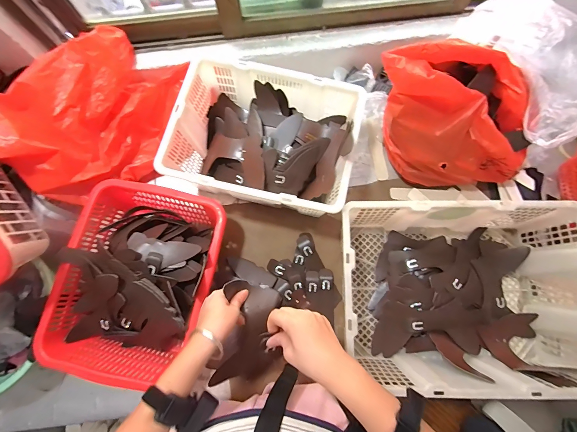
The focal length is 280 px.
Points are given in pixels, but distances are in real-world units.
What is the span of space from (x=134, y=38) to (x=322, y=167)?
56.5cm

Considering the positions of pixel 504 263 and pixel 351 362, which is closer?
pixel 351 362

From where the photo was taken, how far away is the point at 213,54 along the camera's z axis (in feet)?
2.29

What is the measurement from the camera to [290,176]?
652mm

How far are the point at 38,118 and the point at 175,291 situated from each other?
43.7cm

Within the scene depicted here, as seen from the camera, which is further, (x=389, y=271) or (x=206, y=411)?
(x=389, y=271)

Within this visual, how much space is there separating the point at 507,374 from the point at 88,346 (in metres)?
0.85

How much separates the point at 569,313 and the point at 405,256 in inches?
12.96

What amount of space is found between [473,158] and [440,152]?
0.08m

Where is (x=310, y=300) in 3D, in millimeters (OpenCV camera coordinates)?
(52, 199, 666)

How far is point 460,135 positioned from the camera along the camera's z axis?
2.027 ft

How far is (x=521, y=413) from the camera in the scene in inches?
52.97

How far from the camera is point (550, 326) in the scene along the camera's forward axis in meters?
0.61

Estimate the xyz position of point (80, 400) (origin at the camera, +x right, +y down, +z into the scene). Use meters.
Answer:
(-0.469, 0.418, 0.638)

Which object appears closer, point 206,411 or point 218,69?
point 206,411

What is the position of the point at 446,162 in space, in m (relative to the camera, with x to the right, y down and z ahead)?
(0.358, -0.122, 0.640)

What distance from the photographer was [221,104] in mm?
727

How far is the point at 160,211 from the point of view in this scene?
67.8cm

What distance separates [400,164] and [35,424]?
1037 millimetres

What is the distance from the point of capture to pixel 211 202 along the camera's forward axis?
0.61m

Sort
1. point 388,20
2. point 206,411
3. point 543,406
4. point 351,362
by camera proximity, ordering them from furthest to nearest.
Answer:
point 543,406
point 388,20
point 206,411
point 351,362

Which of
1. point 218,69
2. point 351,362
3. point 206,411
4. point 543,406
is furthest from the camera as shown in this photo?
point 543,406

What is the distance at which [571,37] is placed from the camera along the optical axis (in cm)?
58.4
